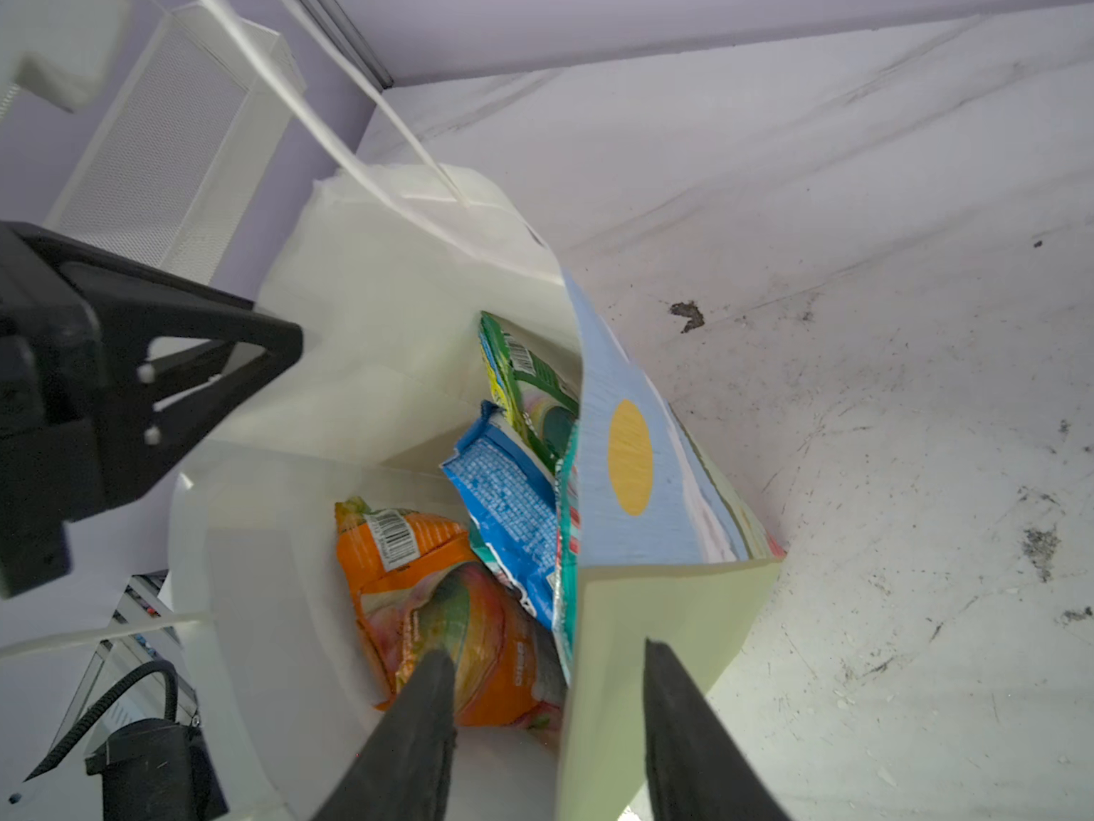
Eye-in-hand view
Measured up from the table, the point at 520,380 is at 6.9 in.
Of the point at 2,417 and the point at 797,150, the point at 2,417 is higher.
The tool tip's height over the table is 11.1 in.
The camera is 14.9 in above the table.
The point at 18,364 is 13.3 in above the table.
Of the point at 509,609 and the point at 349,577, the point at 509,609 is lower.
